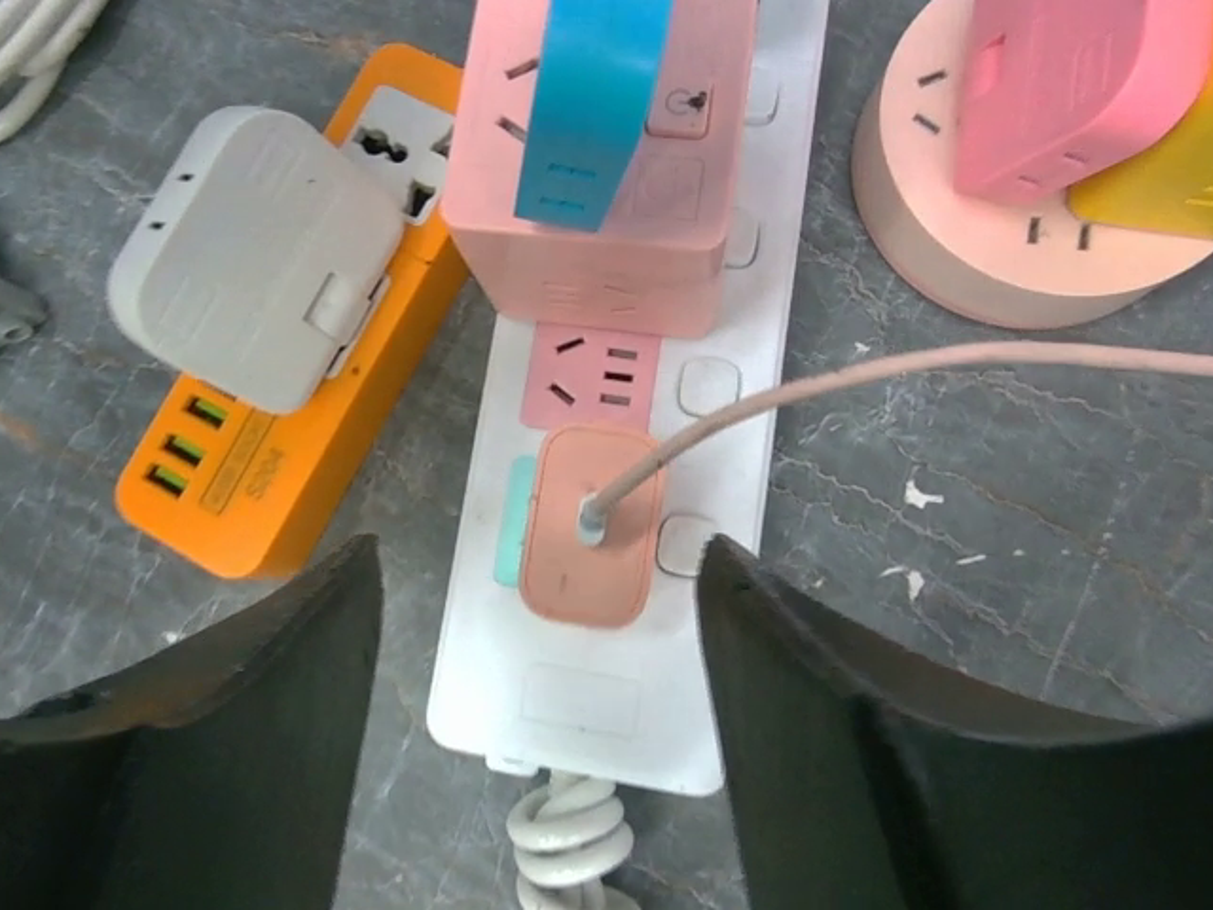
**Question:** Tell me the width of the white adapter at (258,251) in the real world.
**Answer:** approx. 57 mm

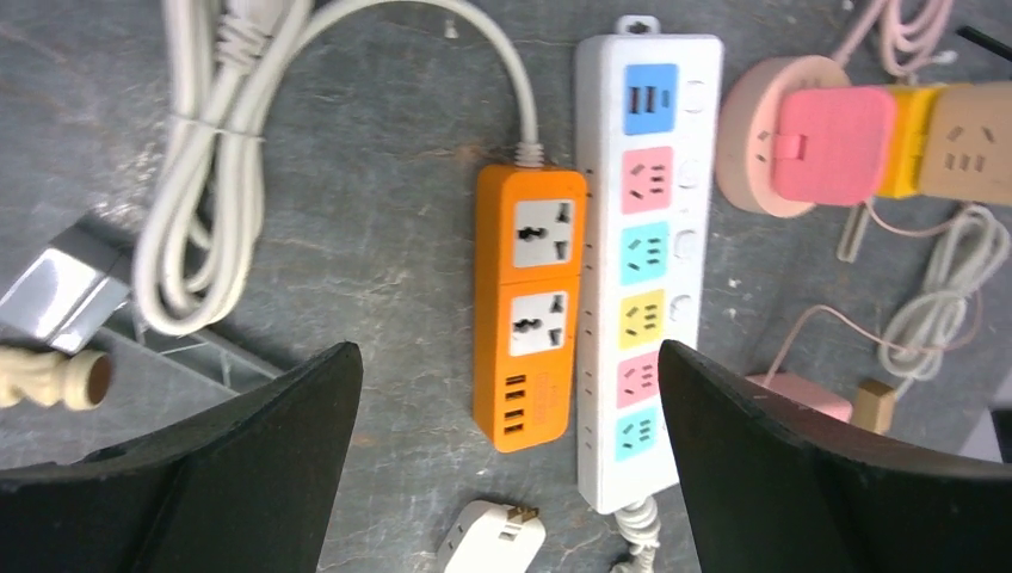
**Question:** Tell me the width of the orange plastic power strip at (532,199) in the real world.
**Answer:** approx. 56 mm

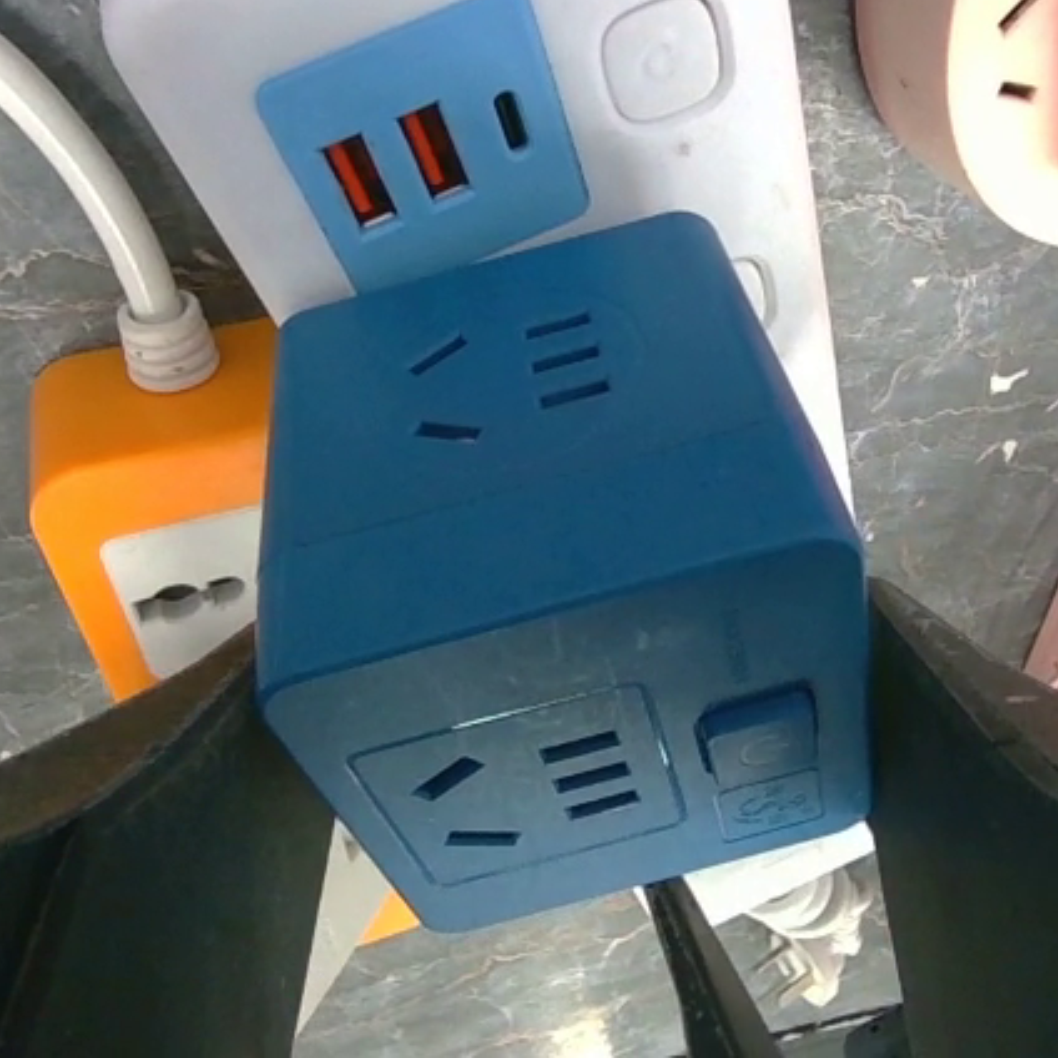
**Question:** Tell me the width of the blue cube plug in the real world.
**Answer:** approx. 57 mm

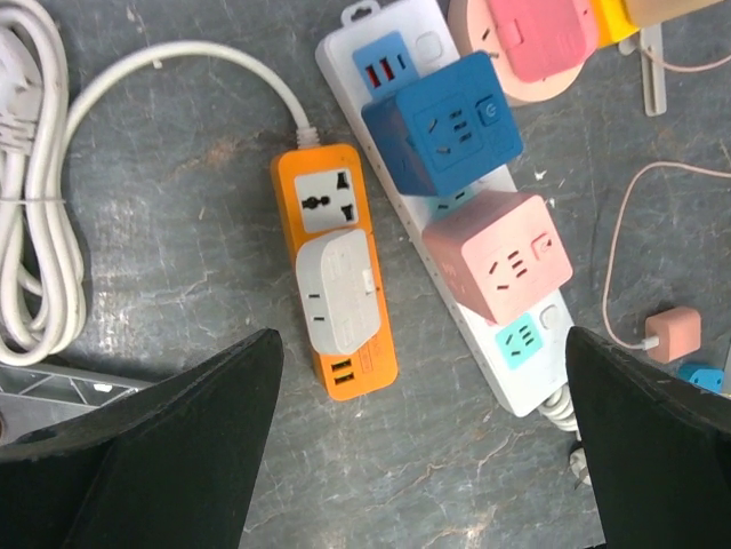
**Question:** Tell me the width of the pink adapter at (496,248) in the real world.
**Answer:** approx. 74 mm

